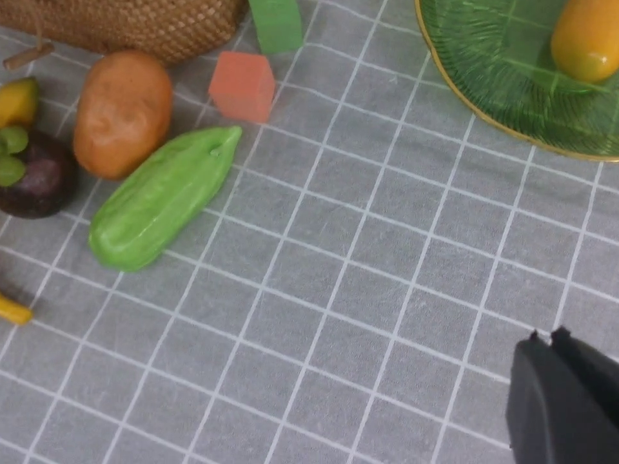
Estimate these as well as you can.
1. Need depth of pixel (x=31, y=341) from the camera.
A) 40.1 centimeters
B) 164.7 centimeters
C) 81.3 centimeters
A)
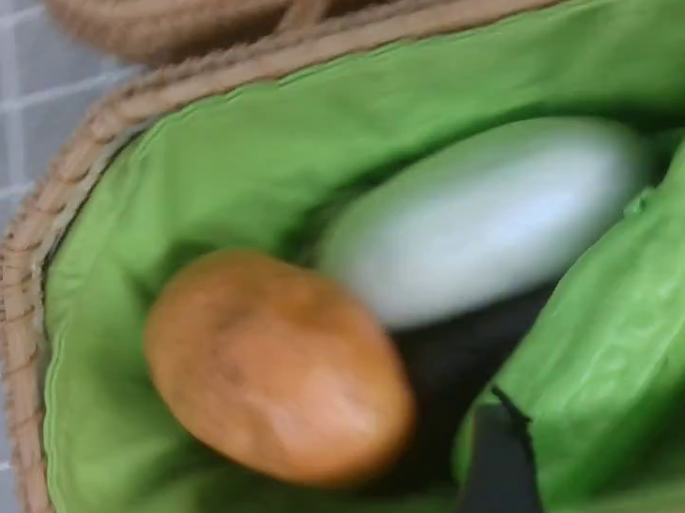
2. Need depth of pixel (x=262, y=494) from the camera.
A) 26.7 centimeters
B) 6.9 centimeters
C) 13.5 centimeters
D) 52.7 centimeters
A)
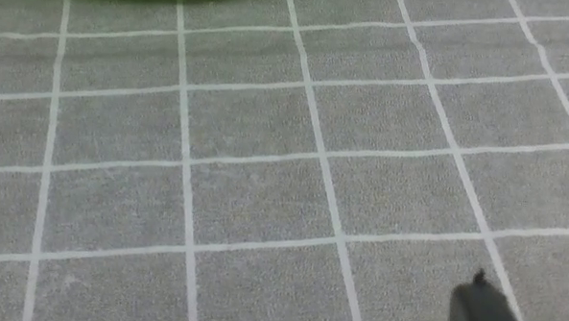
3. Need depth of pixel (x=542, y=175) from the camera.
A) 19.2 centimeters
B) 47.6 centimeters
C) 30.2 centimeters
C)
